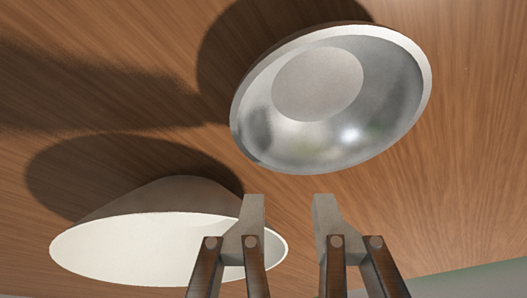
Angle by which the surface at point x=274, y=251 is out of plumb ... 34°
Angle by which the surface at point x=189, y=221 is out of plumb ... 90°
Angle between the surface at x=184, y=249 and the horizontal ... 48°
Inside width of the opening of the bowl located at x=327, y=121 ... 8.3 cm
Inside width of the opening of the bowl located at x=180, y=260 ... 15.0 cm
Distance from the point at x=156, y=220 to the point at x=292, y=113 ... 15.7 cm
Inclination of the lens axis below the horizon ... 39°
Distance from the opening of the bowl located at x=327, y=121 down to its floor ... 2.3 cm
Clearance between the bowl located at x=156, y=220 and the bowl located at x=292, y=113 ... 2.9 cm
